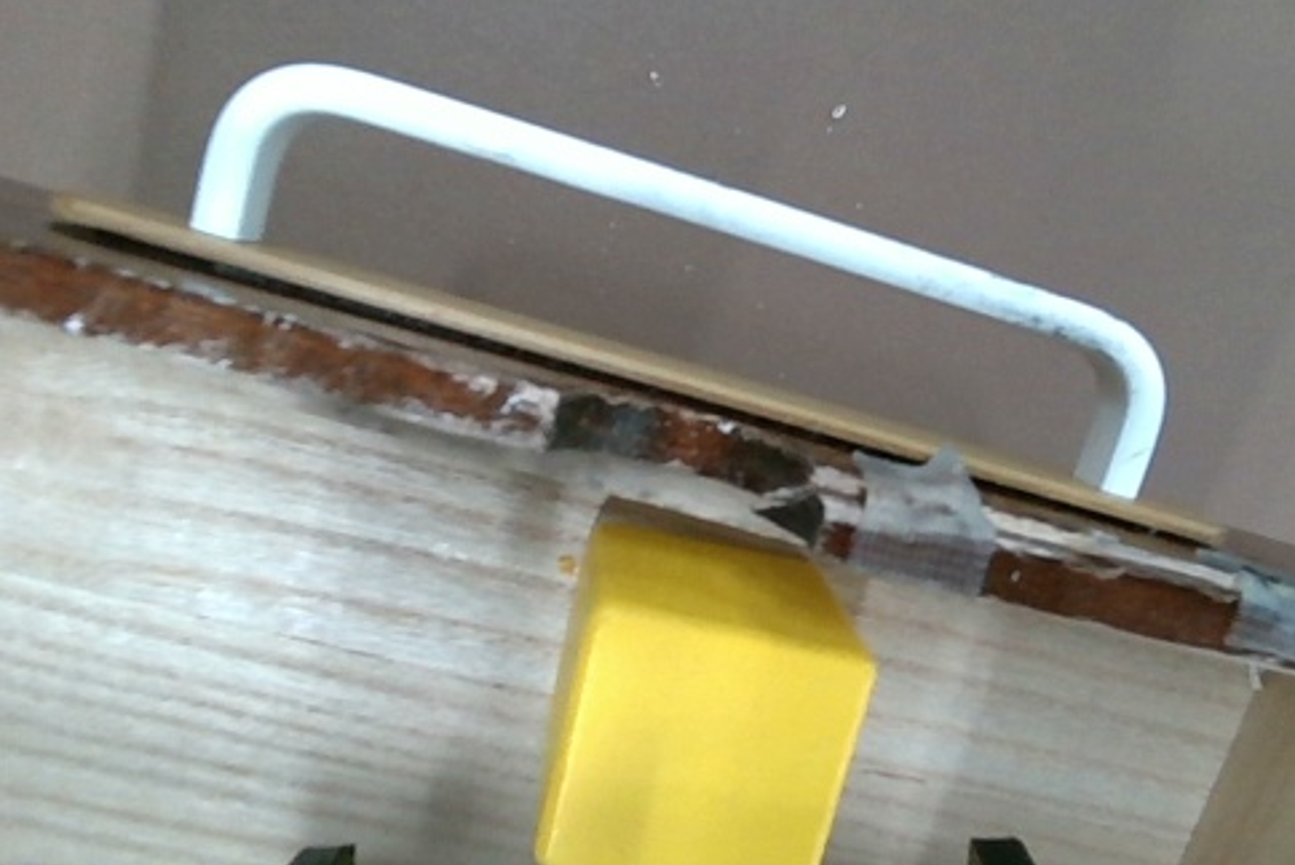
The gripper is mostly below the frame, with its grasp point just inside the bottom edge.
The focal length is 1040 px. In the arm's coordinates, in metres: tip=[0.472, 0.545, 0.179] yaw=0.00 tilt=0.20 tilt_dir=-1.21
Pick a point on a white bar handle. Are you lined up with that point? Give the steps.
White bar handle: pixel (678, 212)
Where the gripper would land: (666, 855)
Offset right in the picture ≈ 0.005 m
Offset up in the picture ≈ 0.097 m
Picture right, in the arm's axes = (cos(yaw), sin(yaw)) = (cos(0.00), sin(0.00)) = (1.000, 0.000)
Picture up, in the arm's axes = (-sin(yaw), cos(yaw)) = (0.000, 1.000)
Move = offset right × picture right + offset up × picture up = 0.005 × (1.000, 0.000) + 0.097 × (0.000, 1.000) = (0.005, 0.097) m
Target = tip + move = (0.472, 0.545) + (0.005, 0.097) = (0.477, 0.642) m
Distance to move = √(0.005² + 0.097²) = 0.097 m
Lined up (within 0.02 m)? 0.097 ≥ 0.02, so no
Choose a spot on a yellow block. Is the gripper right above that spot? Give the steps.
Yellow block: pixel (705, 700)
Where the gripper would land: (666, 855)
Offset right in the picture ≈ 0.006 m
Offset up in the picture ≈ 0.026 m
Picture right, in the arm's axes = (cos(yaw), sin(yaw)) = (cos(0.00), sin(0.00)) = (1.000, 0.000)
Picture up, in the arm's axes = (-sin(yaw), cos(yaw)) = (0.000, 1.000)
Move = offset right × picture right + offset up × picture up = 0.006 × (1.000, 0.000) + 0.026 × (0.000, 1.000) = (0.006, 0.026) m
Target = tip + move = (0.472, 0.545) + (0.006, 0.026) = (0.478, 0.571) m
Distance to move = √(0.006² + 0.026²) = 0.027 m
Lined up (within 0.02 m)? 0.027 ≥ 0.02, so no
